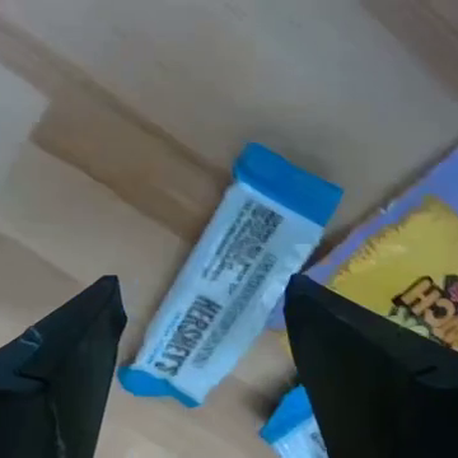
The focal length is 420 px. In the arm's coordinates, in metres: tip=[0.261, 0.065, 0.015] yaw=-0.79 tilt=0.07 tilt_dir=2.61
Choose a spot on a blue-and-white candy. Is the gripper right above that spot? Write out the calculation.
Blue-and-white candy: at (224, 293)
Where the gripper would land: (211, 270)
Offset right in the image ≈ 0.004 m
Offset up in the image ≈ -0.007 m
Image right, in the arm's axes = (cos(yaw), sin(yaw)) = (cos(-0.79), sin(-0.79)) = (0.704, -0.710)
Image up, in the arm's axes = (-sin(yaw), cos(yaw)) = (0.710, 0.704)
Move = offset right × image right + offset up × image up = 0.004 × (0.704, -0.710) + (-0.007) × (0.710, 0.704) = (-0.002, -0.008) m
Goal = tip + move = (0.261, 0.065) + (-0.002, -0.008) = (0.259, 0.057) m
Distance to move = √((-0.002)² + (-0.008)²) = 0.008 m
Lined up (within 0.02 m)? 0.008 < 0.02, so yes
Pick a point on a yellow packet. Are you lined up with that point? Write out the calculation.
Yellow packet: at (442, 280)
Where the gripper would land: (211, 270)
Offset right in the image ≈ 0.073 m
Offset up in the image ≈ -0.006 m
Image right, in the arm's axes = (cos(yaw), sin(yaw)) = (cos(-0.79), sin(-0.79)) = (0.704, -0.710)
Image up, in the arm's axes = (-sin(yaw), cos(yaw)) = (0.710, 0.704)
Move = offset right × image right + offset up × image up = 0.073 × (0.704, -0.710) + (-0.006) × (0.710, 0.704) = (0.047, -0.056) m
Goal = tip + move = (0.261, 0.065) + (0.047, -0.056) = (0.308, 0.009) m
Distance to move = √(0.047² + (-0.056)²) = 0.073 m
Lined up (within 0.02 m)? 0.073 ≥ 0.02, so no
